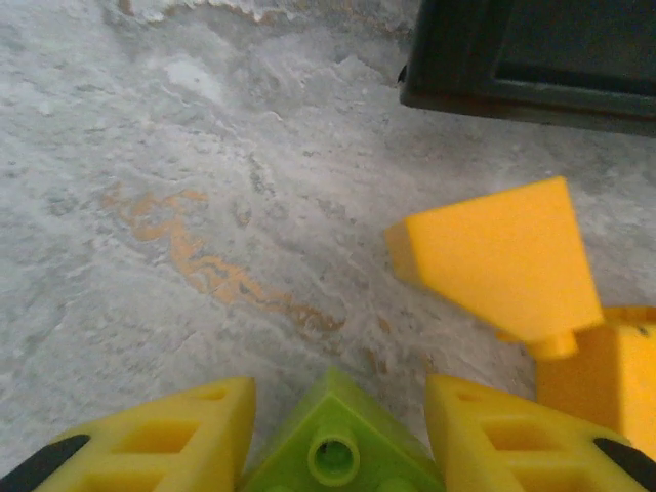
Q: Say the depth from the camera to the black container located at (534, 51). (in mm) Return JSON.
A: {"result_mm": 71}
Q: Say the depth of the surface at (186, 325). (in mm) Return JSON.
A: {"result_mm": 104}
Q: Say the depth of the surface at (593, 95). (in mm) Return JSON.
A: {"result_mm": 75}
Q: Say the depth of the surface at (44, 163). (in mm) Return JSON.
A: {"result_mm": 105}
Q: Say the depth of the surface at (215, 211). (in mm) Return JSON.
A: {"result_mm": 105}
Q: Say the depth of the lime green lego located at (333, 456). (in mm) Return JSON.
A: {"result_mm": 73}
